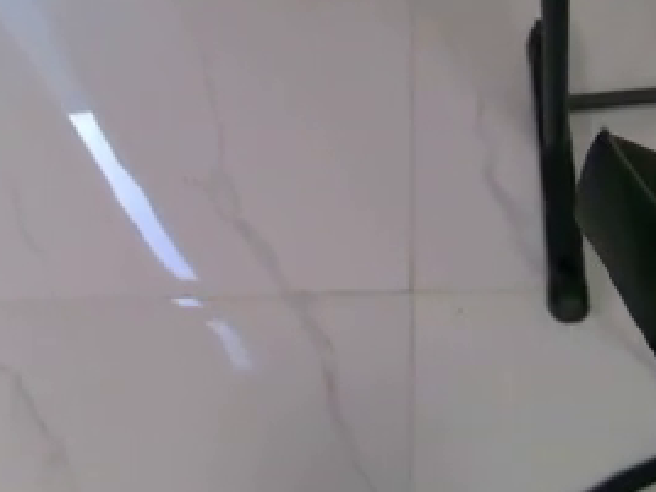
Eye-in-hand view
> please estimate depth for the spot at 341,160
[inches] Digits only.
42
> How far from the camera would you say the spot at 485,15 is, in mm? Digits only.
1128
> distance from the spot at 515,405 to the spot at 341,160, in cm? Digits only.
37
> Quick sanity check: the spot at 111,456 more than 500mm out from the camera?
yes
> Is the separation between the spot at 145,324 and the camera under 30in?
no
